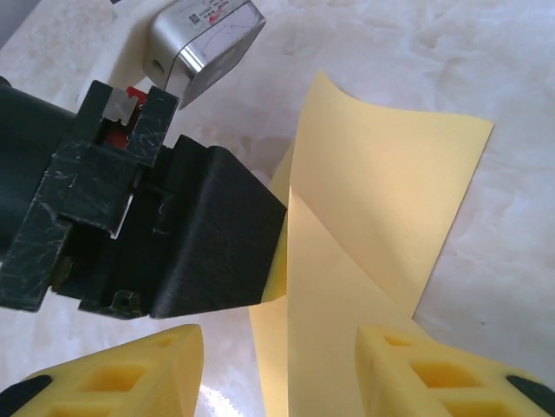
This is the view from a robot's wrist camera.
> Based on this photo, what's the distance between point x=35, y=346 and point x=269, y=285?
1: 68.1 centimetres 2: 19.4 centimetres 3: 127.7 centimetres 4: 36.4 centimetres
2
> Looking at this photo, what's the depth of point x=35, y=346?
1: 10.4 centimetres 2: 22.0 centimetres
2
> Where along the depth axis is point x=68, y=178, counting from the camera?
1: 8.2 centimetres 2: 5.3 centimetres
1
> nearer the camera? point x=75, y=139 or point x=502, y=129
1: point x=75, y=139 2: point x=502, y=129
1
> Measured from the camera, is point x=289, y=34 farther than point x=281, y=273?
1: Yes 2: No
1
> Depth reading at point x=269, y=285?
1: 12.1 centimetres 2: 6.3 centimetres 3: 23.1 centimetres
1
